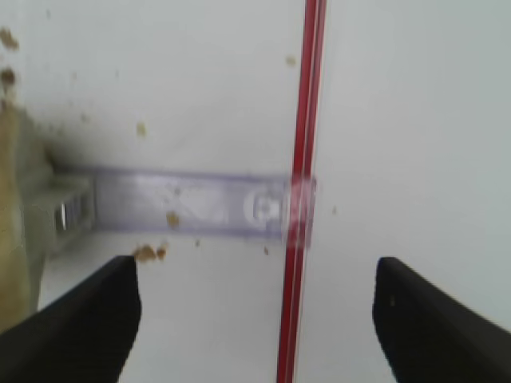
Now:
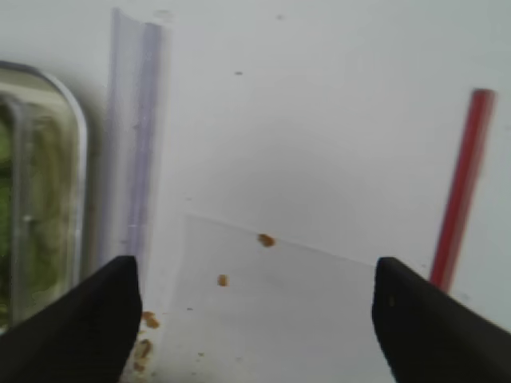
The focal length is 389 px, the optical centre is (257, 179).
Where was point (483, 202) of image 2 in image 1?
out of view
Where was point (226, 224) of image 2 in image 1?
out of view
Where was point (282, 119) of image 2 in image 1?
out of view
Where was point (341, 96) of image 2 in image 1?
out of view
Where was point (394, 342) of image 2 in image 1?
on the gripper
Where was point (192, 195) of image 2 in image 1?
out of view
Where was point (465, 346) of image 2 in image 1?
on the gripper
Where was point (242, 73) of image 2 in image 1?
out of view
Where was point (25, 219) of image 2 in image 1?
out of view
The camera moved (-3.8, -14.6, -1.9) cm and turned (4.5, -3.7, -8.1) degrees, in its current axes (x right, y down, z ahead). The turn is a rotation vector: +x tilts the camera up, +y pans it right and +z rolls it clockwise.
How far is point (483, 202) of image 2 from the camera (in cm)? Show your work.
Match in image 1: out of view, so can't triangulate
Estimated depth: about 20.3 cm
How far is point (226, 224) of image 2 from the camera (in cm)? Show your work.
Match in image 1: out of view, so can't triangulate
Estimated depth: about 21.3 cm
